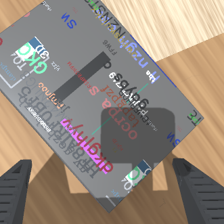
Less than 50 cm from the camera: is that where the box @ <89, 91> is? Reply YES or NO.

YES.

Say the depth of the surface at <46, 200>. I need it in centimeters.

It's 23.9 cm away.

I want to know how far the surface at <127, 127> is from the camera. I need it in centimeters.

About 23.5 cm.

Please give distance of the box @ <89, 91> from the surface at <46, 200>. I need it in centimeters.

The distance is about 9.2 cm.

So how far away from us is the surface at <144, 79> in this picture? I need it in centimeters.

About 24.3 cm from the camera.

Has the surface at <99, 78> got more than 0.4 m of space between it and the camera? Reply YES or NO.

NO.

